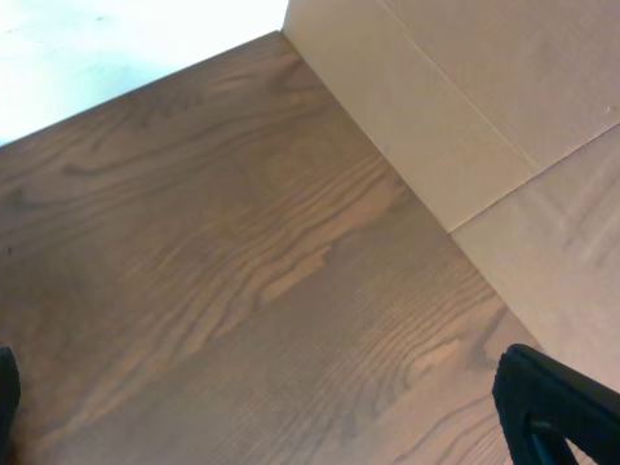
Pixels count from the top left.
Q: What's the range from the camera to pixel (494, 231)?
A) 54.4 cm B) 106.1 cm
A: A
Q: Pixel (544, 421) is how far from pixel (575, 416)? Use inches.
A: 0.4 in
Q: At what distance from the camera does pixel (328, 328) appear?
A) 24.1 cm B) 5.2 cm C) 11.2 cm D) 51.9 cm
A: D
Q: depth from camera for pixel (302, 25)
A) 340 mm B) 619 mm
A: B
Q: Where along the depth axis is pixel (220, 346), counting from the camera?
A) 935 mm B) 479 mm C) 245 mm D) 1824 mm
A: B
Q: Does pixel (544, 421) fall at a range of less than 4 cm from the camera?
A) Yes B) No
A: B
